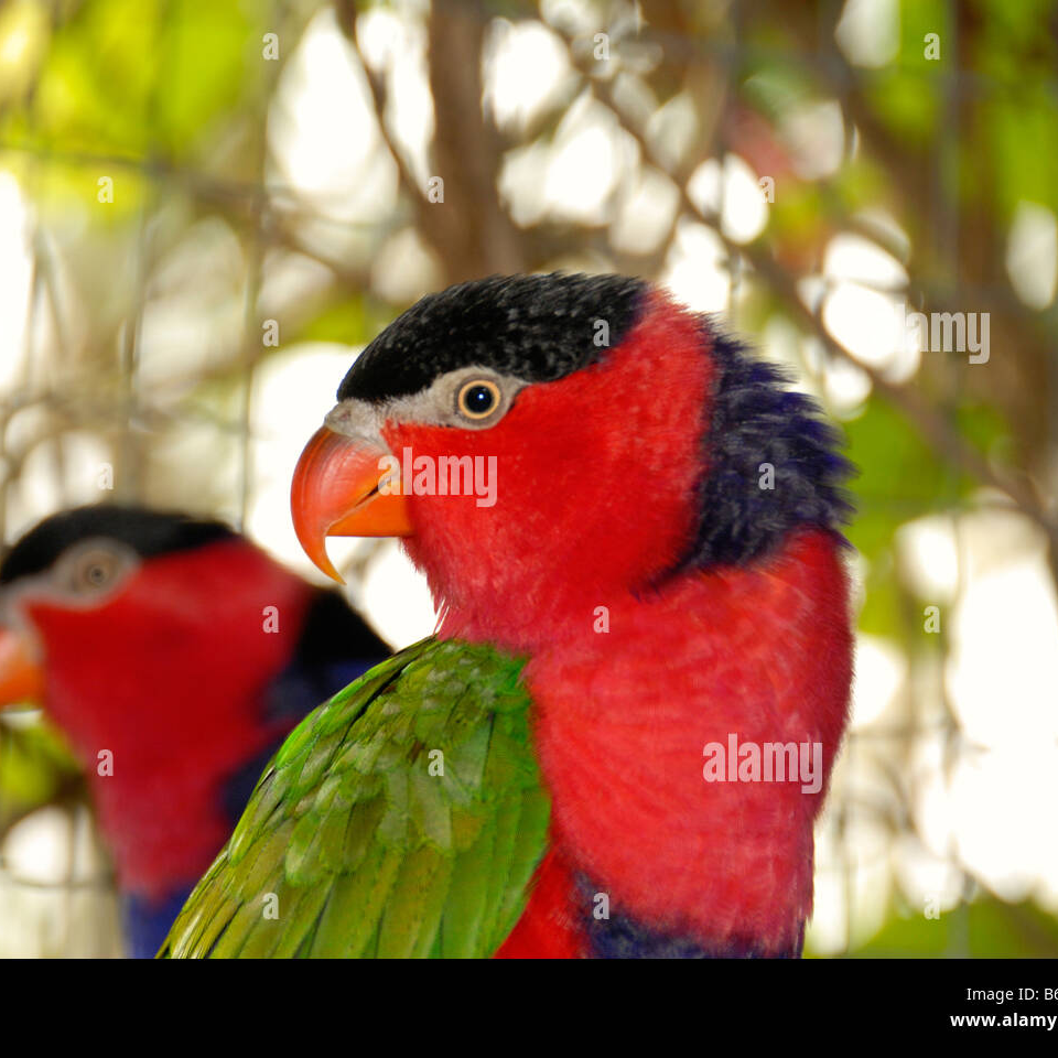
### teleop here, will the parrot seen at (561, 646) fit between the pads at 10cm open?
Yes.

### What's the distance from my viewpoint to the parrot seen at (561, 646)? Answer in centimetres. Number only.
14.6

